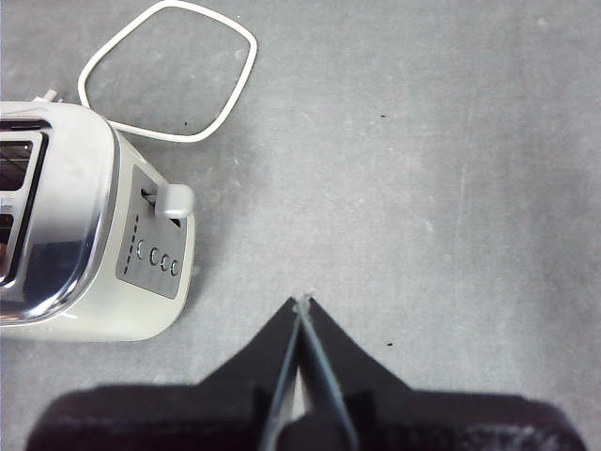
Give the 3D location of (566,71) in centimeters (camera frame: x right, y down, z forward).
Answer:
(28.6, -16.9, 47.0)

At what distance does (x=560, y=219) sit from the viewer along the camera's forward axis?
420 mm

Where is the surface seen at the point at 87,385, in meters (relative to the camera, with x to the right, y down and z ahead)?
(-0.210, 0.154, 0.405)

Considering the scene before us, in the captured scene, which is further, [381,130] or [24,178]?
[381,130]

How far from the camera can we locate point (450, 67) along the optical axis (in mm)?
483

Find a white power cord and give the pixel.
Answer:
(168, 4)

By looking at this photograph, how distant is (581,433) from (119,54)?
2.062 feet

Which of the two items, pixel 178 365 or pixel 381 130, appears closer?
pixel 178 365

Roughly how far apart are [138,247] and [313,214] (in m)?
0.19

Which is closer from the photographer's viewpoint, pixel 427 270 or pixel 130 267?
pixel 130 267

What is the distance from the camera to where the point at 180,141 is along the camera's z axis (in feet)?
1.54

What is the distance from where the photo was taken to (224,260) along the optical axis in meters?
0.43

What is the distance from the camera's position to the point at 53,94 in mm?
508

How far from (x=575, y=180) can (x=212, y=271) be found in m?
0.38

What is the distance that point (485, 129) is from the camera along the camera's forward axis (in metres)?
0.46

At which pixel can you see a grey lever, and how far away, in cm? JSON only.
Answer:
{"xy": [174, 199], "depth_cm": 31.2}

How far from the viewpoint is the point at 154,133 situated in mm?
468

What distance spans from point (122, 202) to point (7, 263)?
7.4 centimetres

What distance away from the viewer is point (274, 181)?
1.499 feet
